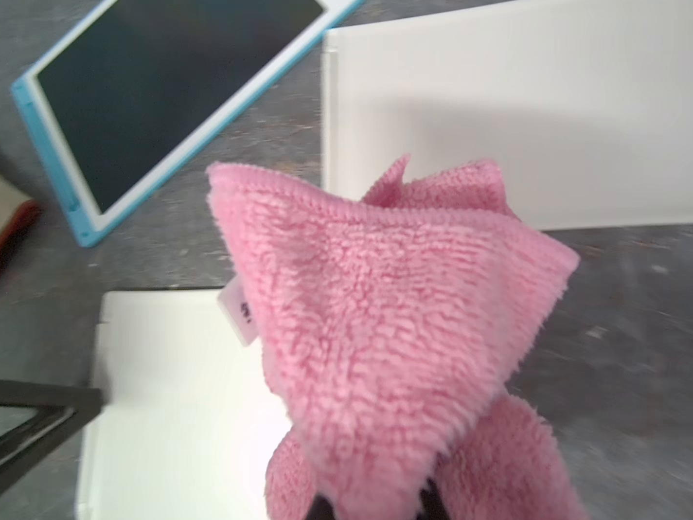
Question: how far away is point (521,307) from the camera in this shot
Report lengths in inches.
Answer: Roughly 3.0 inches.

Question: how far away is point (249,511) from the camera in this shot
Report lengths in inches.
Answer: Roughly 8.3 inches.

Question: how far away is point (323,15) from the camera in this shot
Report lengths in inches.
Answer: Roughly 9.8 inches.

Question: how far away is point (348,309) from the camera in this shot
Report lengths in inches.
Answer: Roughly 2.9 inches.

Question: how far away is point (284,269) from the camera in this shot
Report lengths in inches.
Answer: Roughly 3.1 inches.

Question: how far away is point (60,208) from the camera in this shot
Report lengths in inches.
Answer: Roughly 11.5 inches.

